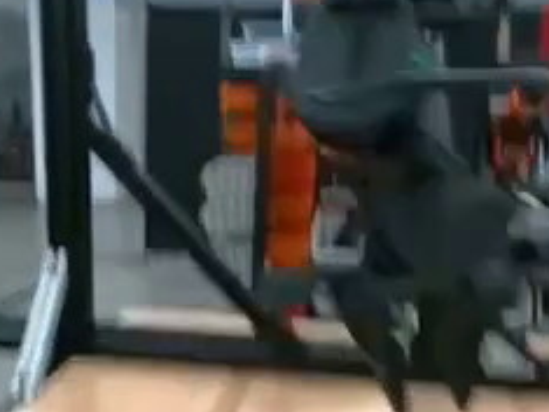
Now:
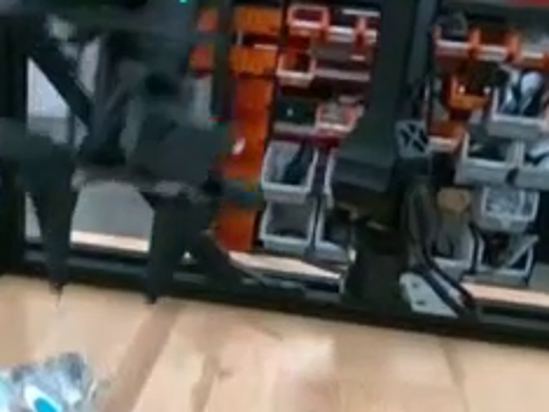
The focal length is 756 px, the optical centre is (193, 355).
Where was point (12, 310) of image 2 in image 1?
[87, 390]
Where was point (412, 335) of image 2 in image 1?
[484, 393]
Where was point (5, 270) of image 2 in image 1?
[74, 351]
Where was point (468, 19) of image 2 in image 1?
[506, 80]
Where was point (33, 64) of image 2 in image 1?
[95, 155]
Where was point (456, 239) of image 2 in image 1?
[515, 295]
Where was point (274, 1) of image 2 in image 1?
hidden
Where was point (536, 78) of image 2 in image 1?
out of view
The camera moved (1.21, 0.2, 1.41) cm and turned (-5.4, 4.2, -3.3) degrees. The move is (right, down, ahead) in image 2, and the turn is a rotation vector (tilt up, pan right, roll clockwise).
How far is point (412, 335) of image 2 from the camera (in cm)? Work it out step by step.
Match in image 1: (484, 393)
Lens distortion: small
With the camera's turn undone = (484, 393) rotated by (5.4, -4.2, 3.3) degrees = (421, 336)
Disparity in x = 421 - 412 = 9 px, too small to triangulate
Depth by eye: about 69.1 cm
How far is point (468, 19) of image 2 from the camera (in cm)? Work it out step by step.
Match in image 1: (506, 80)
Lens distortion: small
With the camera's turn undone = (506, 80) rotated by (5.4, -4.2, 3.3) degrees = (471, 23)
Disparity in y = 23 - 19 = 4 px, too small to triangulate
Depth by eye: about 201.2 cm
